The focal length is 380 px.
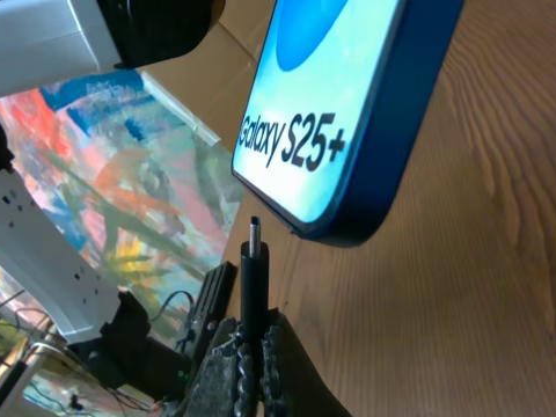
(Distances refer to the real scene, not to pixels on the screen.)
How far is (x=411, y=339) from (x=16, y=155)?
46.95 inches

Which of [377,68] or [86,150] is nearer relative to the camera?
[377,68]

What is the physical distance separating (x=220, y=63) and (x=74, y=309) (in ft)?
1.96

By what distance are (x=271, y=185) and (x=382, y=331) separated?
0.32 meters

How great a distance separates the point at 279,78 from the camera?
0.08 m

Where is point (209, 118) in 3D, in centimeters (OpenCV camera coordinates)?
(-16.5, -21.4, 88.2)

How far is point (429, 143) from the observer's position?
0.48 m

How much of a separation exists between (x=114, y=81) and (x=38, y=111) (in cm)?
26.4

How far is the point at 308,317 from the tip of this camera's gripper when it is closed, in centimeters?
35.1

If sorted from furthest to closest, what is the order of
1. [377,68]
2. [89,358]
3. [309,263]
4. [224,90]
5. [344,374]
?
1. [224,90]
2. [309,263]
3. [89,358]
4. [344,374]
5. [377,68]

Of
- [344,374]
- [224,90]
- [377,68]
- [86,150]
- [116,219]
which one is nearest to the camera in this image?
[377,68]

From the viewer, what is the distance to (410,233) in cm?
40.4

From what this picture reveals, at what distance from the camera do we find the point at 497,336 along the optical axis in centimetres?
27.7

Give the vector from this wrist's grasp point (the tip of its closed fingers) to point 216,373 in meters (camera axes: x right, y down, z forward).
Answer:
(-0.002, -0.004, -0.026)

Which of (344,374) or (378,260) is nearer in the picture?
(344,374)

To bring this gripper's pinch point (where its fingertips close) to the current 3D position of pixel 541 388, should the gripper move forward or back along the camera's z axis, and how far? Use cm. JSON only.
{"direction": "forward", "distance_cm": 14.6}

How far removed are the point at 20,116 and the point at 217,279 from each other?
2.615ft

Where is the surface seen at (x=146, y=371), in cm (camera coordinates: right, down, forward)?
(-16.0, 19.7, 44.2)

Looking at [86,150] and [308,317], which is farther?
[86,150]

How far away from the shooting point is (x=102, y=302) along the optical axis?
405 millimetres

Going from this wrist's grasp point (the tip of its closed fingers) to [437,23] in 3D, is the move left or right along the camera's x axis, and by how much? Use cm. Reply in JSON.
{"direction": "right", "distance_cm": 2.7}

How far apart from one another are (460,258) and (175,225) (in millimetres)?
944

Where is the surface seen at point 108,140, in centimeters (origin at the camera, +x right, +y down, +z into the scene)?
(-46.2, -18.5, 98.1)

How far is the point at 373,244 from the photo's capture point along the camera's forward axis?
43.2cm

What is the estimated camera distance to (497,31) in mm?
540

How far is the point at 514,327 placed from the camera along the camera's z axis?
273mm

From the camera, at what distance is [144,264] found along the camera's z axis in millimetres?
1306
